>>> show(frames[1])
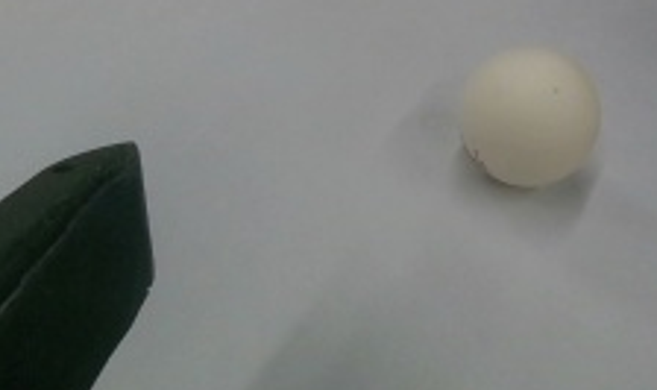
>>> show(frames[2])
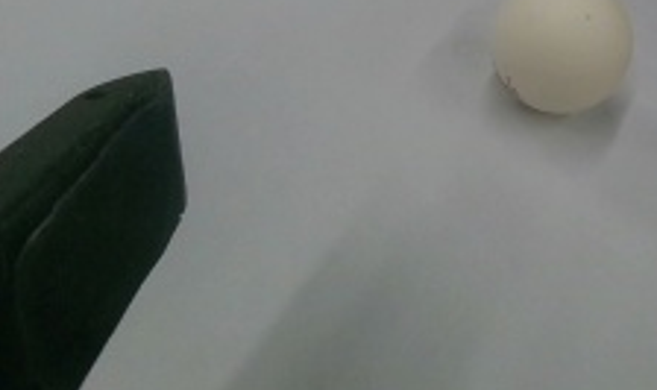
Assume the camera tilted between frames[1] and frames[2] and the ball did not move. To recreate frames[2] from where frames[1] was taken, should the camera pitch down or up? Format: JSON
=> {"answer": "down"}
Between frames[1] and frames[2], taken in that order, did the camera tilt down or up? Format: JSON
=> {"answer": "down"}
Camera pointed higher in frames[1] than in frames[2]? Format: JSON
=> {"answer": "yes"}
